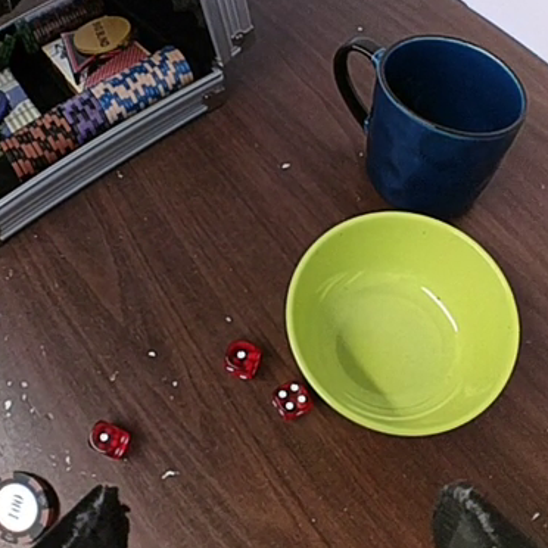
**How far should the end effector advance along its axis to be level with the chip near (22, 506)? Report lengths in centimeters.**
~7.8 centimeters.

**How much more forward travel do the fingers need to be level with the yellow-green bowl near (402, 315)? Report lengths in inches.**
~6.3 inches.

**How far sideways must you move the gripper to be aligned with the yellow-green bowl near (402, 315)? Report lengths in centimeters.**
6.7 centimeters right.

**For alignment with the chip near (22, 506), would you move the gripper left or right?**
Left.

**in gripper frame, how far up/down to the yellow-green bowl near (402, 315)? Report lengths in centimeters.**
5.2 centimeters down.

